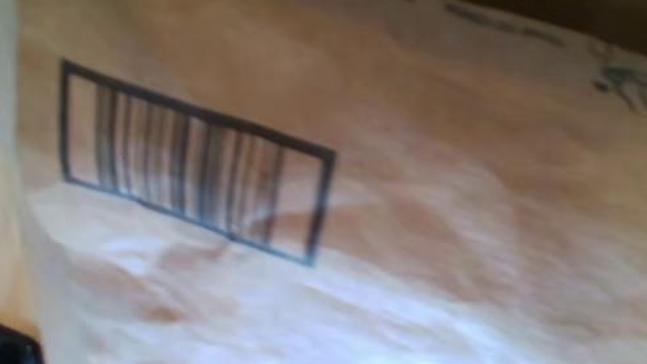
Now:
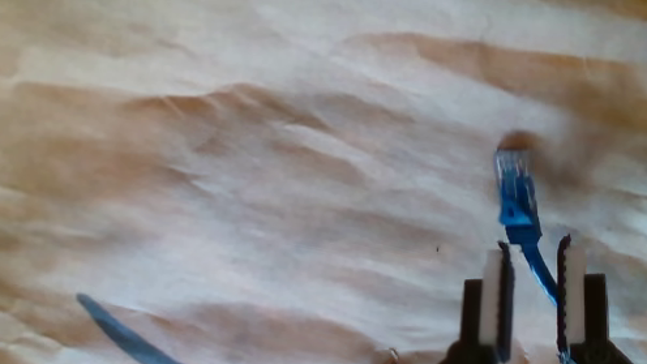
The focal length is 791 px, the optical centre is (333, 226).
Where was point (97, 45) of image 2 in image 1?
out of view
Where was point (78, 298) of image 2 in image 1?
out of view
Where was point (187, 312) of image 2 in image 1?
out of view
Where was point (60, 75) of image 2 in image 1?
out of view
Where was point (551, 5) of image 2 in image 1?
out of view
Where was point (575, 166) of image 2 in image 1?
out of view
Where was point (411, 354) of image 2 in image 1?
out of view
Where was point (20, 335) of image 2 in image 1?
out of view
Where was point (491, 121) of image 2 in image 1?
out of view
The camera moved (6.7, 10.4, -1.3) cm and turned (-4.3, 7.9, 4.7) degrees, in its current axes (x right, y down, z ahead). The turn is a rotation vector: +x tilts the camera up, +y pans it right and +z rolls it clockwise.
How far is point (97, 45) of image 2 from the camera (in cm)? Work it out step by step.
In image 1: out of view, so can't triangulate
Estimated depth ≈ 28.7 cm
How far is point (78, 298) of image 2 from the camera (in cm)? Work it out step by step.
In image 1: out of view, so can't triangulate
Estimated depth ≈ 40.5 cm
